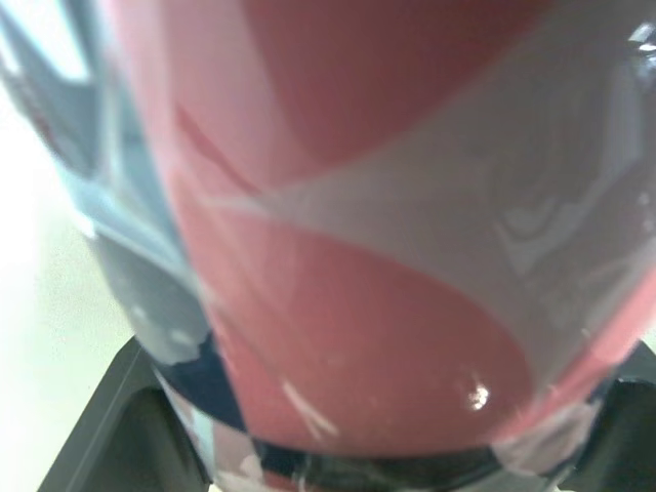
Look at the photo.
<question>Tell me the distance between the camera and point (x=91, y=74). Answer in centimetres.</question>
<answer>7 cm</answer>
<question>Tell me the distance between the camera and point (x=545, y=341). Answer in centimetres.</question>
<answer>6 cm</answer>
<question>Tell me the distance between the camera and point (x=474, y=48). Answer in centimetres.</question>
<answer>5 cm</answer>
<question>Tell me the distance between the camera and point (x=511, y=427). Answer in centimetres.</question>
<answer>6 cm</answer>
<question>Tell me the distance between the camera and point (x=616, y=325). Answer in centimetres.</question>
<answer>7 cm</answer>
